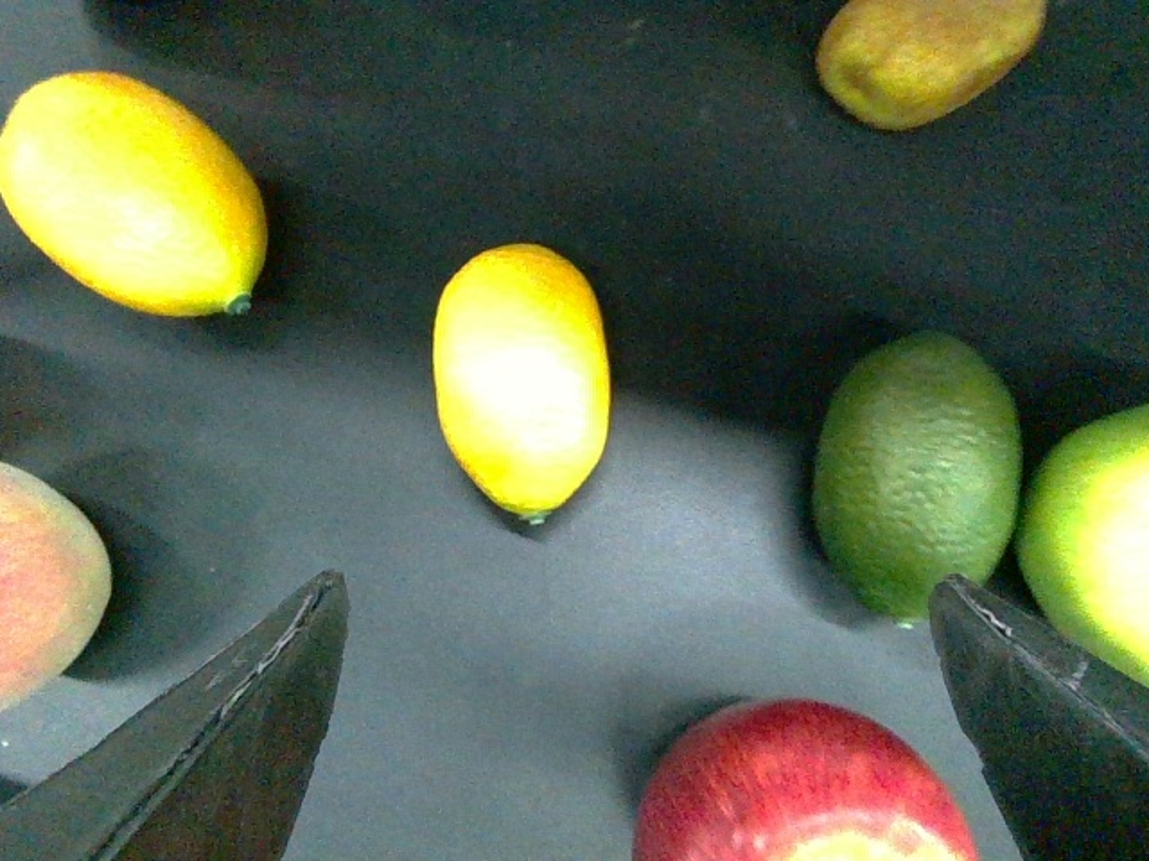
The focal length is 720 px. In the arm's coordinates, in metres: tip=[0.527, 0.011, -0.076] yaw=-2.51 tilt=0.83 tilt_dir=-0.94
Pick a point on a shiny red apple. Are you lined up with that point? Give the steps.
Shiny red apple: at (798, 790)
Going straight down, the gripper lands at: (593, 637)
Gap right in the picture ≈ 0.046 m
Gap up in the picture ≈ -0.037 m
Picture right, in the arm's axes = (cos(yaw), sin(yaw)) = (cos(-2.51), sin(-2.51)) = (-0.807, -0.590)
Picture up, in the arm's axes = (-sin(yaw), cos(yaw)) = (0.590, -0.807)
Move = gap right · picture right + gap up · picture up = 0.046 · (-0.807, -0.590) + (-0.037) · (0.590, -0.807) = (-0.059, 0.003) m
Goal = tip + move = (0.527, 0.011) + (-0.059, 0.003) = (0.468, 0.014) m
Length of the move = √((-0.059)² + 0.003²) = 0.059 m
Lined up (within 0.02 m)? 0.059 ≥ 0.02, so no
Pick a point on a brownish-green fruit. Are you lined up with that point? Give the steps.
Brownish-green fruit: at (930, 54)
Going straight down, the gripper lands at: (593, 637)
Gap right in the picture ≈ 0.108 m
Gap up in the picture ≈ 0.183 m
Picture right, in the arm's axes = (cos(yaw), sin(yaw)) = (cos(-2.51), sin(-2.51)) = (-0.807, -0.590)
Picture up, in the arm's axes = (-sin(yaw), cos(yaw)) = (0.590, -0.807)
Move = gap right · picture right + gap up · picture up = 0.108 · (-0.807, -0.590) + 0.183 · (0.590, -0.807) = (0.021, -0.211) m
Goal = tip + move = (0.527, 0.011) + (0.021, -0.211) = (0.548, -0.200) m
Length of the move = √(0.021² + (-0.211)²) = 0.212 m
Lined up (within 0.02 m)? 0.212 ≥ 0.02, so no
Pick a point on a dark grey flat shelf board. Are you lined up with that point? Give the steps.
Dark grey flat shelf board: at (684, 180)
Going straight down, the gripper lands at: (593, 637)
Gap right in the picture ≈ 0.033 m
Gap up in the picture ≈ 0.165 m
Picture right, in the arm's axes = (cos(yaw), sin(yaw)) = (cos(-2.51), sin(-2.51)) = (-0.807, -0.590)
Picture up, in the arm's axes = (-sin(yaw), cos(yaw)) = (0.590, -0.807)
Move = gap right · picture right + gap up · picture up = 0.033 · (-0.807, -0.590) + 0.165 · (0.590, -0.807) = (0.071, -0.153) m
Goal = tip + move = (0.527, 0.011) + (0.071, -0.153) = (0.598, -0.142) m
Length of the move = √(0.071² + (-0.153)²) = 0.169 m
Lined up (within 0.02 m)? 0.169 ≥ 0.02, so no
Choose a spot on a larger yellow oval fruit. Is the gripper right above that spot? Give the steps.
Larger yellow oval fruit: at (130, 191)
Going straight down, the gripper lands at: (593, 637)
Gap right in the picture ≈ -0.139 m
Gap up in the picture ≈ 0.122 m
Picture right, in the arm's axes = (cos(yaw), sin(yaw)) = (cos(-2.51), sin(-2.51)) = (-0.807, -0.590)
Picture up, in the arm's axes = (-sin(yaw), cos(yaw)) = (0.590, -0.807)
Move = gap right · picture right + gap up · picture up = -0.139 · (-0.807, -0.590) + 0.122 · (0.590, -0.807) = (0.184, -0.016) m
Goal = tip + move = (0.527, 0.011) + (0.184, -0.016) = (0.711, -0.005) m
Length of the move = √(0.184² + (-0.016)²) = 0.185 m
Lined up (within 0.02 m)? 0.185 ≥ 0.02, so no
